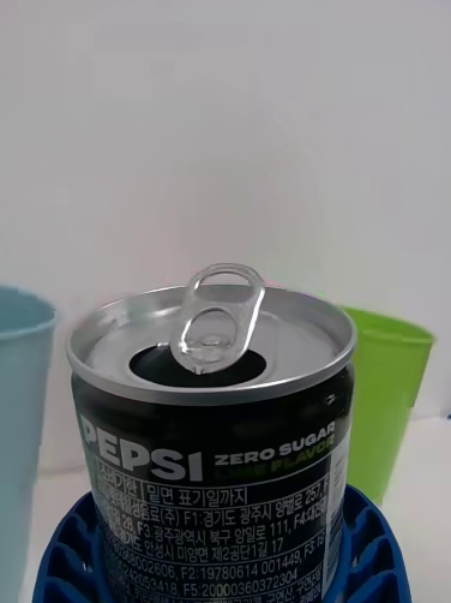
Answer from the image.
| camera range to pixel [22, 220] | 0.433 metres |
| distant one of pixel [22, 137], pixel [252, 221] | pixel [252, 221] |
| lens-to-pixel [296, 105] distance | 0.544 metres |
